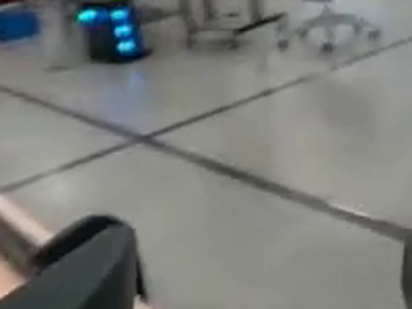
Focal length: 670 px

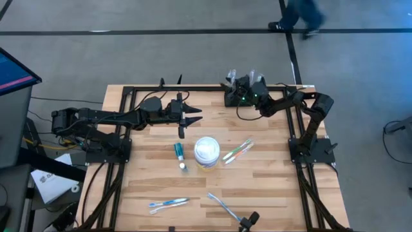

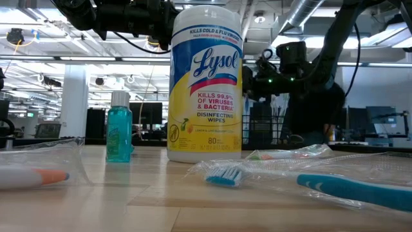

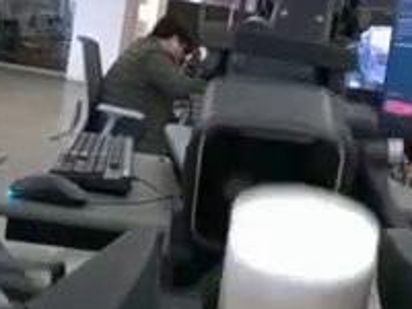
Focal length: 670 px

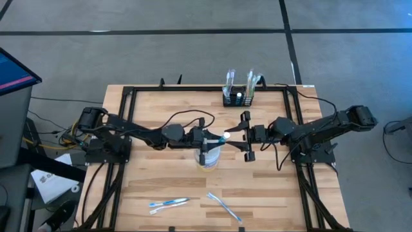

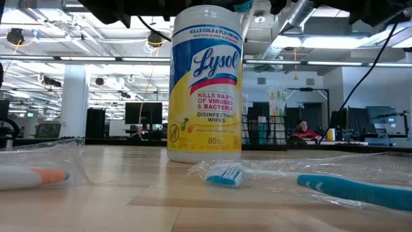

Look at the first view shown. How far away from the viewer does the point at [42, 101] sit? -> 13.8 ft
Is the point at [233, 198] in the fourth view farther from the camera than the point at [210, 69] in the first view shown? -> nope
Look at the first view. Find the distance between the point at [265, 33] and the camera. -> 16.4 ft
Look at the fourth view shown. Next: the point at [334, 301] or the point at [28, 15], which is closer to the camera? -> the point at [334, 301]
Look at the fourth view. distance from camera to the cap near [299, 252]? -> 0.3 ft
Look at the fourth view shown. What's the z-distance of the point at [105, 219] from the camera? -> 3.4 ft
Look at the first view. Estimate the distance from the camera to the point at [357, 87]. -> 11.6 ft
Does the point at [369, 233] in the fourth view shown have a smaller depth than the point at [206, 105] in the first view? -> yep
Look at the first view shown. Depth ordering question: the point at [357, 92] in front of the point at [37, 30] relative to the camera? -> yep
